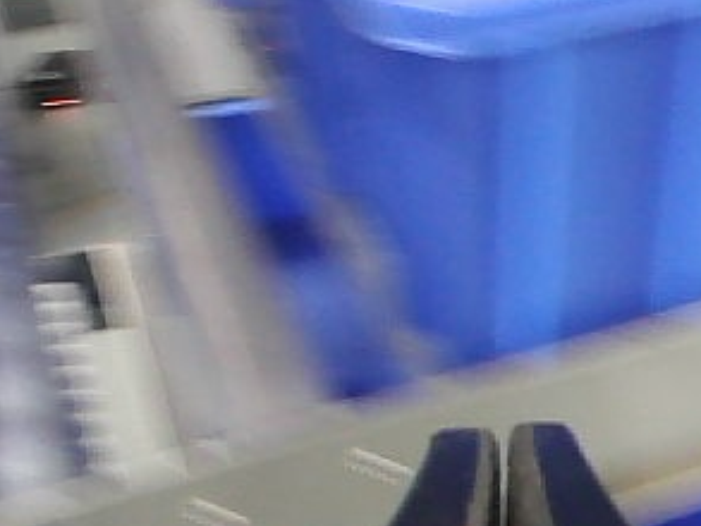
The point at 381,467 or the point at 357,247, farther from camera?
the point at 357,247
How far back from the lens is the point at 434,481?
0.103 meters
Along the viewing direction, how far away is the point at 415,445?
0.313 meters
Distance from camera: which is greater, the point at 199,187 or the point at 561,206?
the point at 199,187
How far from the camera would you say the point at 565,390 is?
0.460 meters
